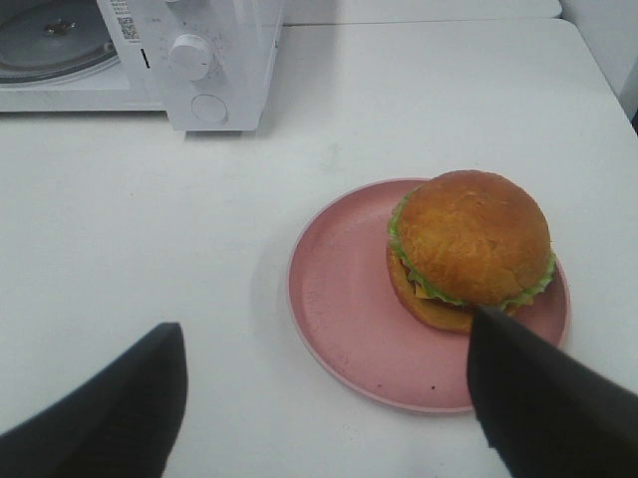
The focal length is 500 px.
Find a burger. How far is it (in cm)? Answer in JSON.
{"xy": [469, 250], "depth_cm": 32.4}
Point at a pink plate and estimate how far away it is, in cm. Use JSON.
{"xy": [339, 300], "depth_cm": 40.8}
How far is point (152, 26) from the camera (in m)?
0.445
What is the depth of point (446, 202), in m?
0.338
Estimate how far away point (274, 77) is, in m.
0.619
